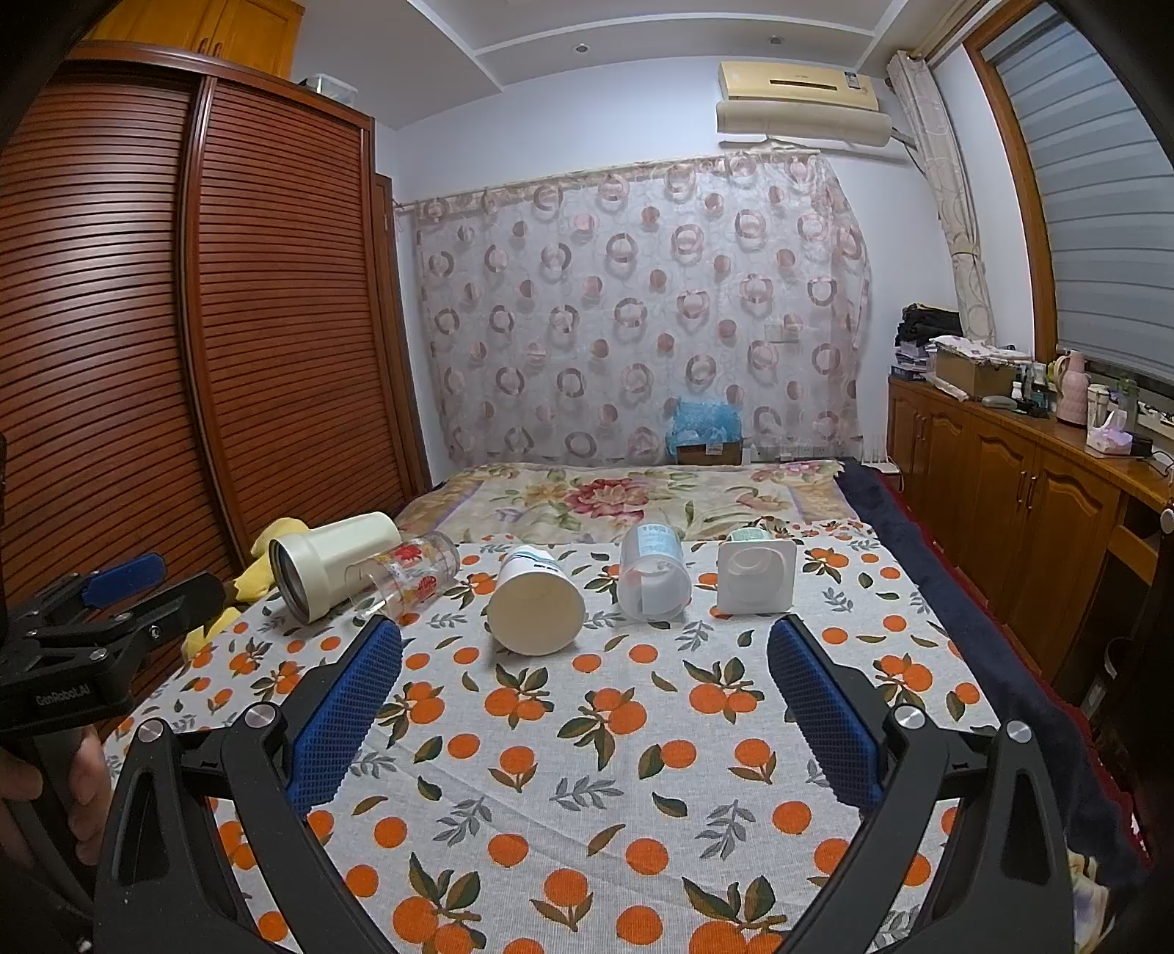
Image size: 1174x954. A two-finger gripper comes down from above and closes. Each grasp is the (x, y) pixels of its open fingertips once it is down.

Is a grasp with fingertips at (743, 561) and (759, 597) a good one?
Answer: Yes

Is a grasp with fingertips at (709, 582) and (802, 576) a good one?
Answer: Yes

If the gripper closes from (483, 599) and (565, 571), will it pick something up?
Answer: Yes

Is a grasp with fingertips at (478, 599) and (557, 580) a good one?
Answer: Yes

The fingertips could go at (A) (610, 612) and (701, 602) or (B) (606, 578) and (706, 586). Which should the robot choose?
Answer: B

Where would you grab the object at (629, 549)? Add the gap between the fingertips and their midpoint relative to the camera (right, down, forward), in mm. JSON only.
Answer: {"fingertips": [[610, 572], [695, 569]], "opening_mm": 73, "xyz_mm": [57, 65, 377]}

